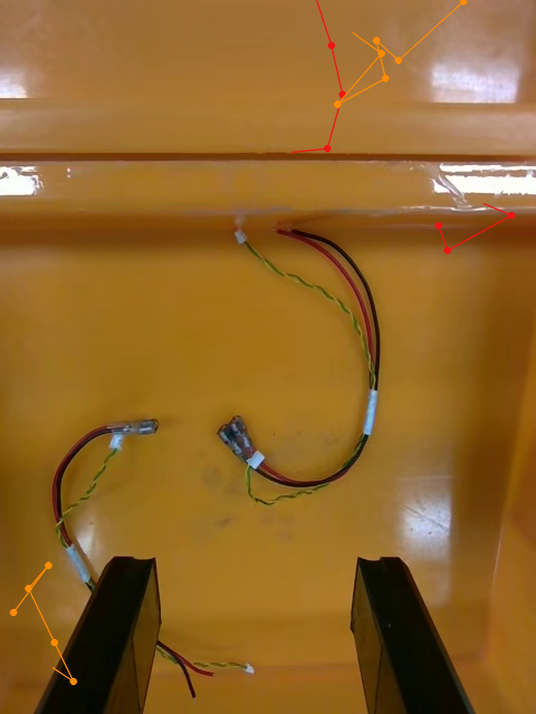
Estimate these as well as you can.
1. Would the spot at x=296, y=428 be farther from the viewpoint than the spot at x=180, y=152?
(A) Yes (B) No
A
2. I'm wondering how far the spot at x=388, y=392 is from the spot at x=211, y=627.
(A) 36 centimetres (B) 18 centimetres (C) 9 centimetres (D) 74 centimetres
B
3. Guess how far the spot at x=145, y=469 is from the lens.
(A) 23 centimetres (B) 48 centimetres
A
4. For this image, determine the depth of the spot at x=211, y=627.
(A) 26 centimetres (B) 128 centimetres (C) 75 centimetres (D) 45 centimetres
A
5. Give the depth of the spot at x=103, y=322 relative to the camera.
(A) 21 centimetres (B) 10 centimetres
A
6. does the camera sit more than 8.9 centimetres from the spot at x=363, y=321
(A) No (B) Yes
B
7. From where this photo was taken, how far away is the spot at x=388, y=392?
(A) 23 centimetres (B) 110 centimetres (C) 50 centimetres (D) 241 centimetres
A
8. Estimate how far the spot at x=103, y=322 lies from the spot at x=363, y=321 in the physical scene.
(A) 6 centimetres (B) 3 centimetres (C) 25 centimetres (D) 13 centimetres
D
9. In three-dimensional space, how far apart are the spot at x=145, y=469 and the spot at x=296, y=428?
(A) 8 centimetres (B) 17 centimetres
A
